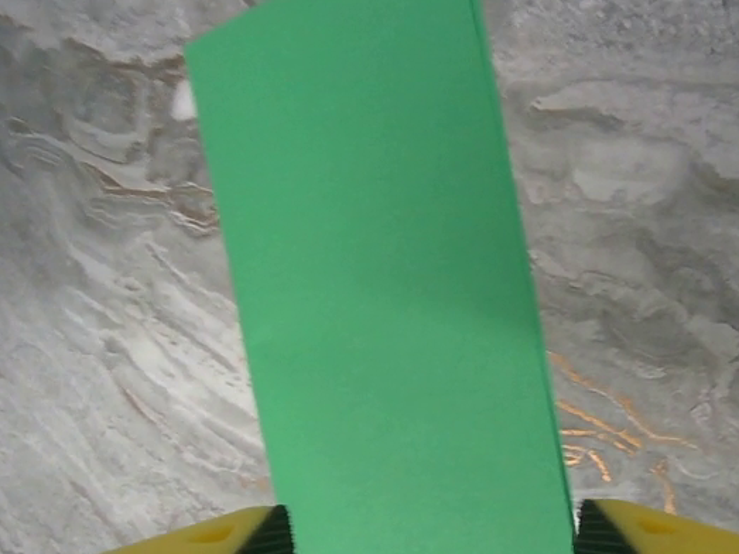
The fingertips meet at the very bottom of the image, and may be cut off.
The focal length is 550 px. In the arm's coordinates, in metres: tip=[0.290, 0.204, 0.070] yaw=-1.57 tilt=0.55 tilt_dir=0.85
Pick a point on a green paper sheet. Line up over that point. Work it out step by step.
Green paper sheet: at (349, 118)
Where the gripper would land: (524, 436)
Error right in the image ~ -0.047 m
Error up in the image ~ 0.086 m
Image right, in the arm's axes = (cos(yaw), sin(yaw)) = (cos(-1.57), sin(-1.57)) = (0.001, -1.000)
Image up, in the arm's axes = (-sin(yaw), cos(yaw)) = (1.000, 0.001)
Move = error right * image right + error up * image up = -0.047 * (0.001, -1.000) + 0.086 * (1.000, 0.001) = (0.086, 0.047) m
Goal = tip + move = (0.290, 0.204) + (0.086, 0.047) = (0.376, 0.251) m
Length of the move = sqrt(0.086**2 + 0.047**2) = 0.098 m
Lined up before the move (within 0.02 m)? 0.098 >= 0.02, so no
